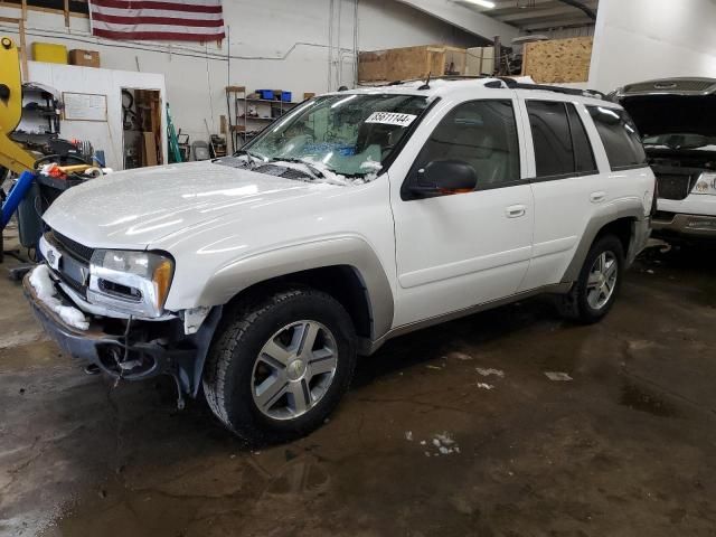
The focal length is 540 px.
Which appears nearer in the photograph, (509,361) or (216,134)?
(509,361)

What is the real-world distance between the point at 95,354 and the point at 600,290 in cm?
355

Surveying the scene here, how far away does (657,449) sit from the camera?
2.64 m

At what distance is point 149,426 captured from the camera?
265cm

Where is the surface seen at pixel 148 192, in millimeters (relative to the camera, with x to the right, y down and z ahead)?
(-986, -355, 2549)

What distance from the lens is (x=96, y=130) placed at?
9078mm

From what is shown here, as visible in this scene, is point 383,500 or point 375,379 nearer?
point 383,500

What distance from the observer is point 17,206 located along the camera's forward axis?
4863 millimetres

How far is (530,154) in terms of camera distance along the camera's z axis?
325 centimetres

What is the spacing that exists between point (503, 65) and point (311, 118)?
32.6 ft

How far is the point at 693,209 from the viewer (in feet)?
18.2

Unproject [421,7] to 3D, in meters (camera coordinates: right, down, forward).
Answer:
(1.56, -6.47, 13.42)

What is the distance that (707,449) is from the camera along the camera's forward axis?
2.66 metres

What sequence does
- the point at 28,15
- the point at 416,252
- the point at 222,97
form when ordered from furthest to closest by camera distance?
the point at 222,97, the point at 28,15, the point at 416,252

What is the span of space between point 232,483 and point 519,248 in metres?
2.04

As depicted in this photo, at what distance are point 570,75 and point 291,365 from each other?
28.1 feet

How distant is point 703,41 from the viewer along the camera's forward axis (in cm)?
1185

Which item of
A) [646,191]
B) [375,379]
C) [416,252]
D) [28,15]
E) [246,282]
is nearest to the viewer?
[246,282]

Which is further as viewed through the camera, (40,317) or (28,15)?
(28,15)

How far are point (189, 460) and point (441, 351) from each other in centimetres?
182

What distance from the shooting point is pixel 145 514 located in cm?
208

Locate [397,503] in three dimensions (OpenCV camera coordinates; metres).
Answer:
(0.16, 0.95, 2.18)

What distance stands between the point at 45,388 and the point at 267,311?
161 cm
